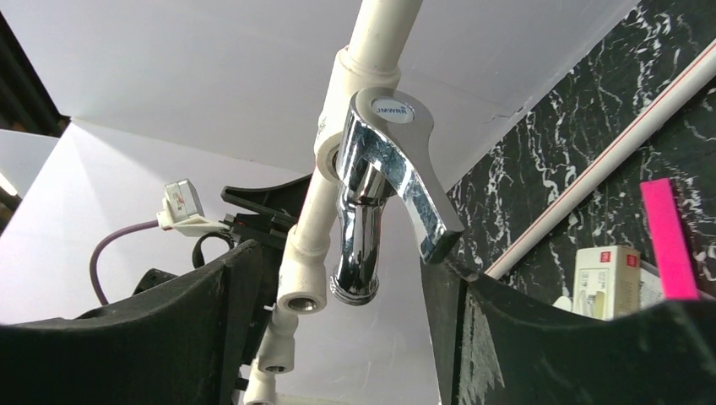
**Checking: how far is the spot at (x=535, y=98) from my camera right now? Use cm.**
66.5 centimetres.

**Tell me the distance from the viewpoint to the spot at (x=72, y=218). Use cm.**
78.6 centimetres.

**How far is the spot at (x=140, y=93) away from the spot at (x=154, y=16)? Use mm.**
221 millimetres.

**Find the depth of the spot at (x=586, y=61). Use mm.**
563 millimetres.

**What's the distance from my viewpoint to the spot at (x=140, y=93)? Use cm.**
79.0 centimetres.

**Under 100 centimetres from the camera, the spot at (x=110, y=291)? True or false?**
True.

